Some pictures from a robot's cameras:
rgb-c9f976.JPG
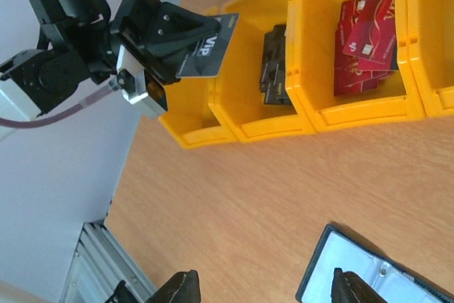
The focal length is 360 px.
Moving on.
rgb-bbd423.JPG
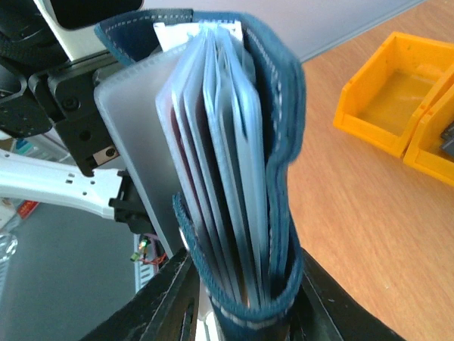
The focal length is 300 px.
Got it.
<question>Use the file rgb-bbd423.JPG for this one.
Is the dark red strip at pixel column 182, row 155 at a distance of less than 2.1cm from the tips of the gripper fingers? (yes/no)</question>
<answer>no</answer>
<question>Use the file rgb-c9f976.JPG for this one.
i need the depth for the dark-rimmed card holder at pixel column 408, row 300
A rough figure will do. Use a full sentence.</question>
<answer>The depth of the dark-rimmed card holder at pixel column 408, row 300 is 35cm.</answer>
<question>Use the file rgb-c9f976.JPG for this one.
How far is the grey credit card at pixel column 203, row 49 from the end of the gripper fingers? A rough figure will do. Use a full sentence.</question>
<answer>The gap from the gripper tips to the grey credit card at pixel column 203, row 49 is around 34cm.</answer>
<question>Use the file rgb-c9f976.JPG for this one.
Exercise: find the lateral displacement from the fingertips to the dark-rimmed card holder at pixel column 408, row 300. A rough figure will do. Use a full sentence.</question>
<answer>The side offset from the fingertips to the dark-rimmed card holder at pixel column 408, row 300 works out to 14cm right.</answer>
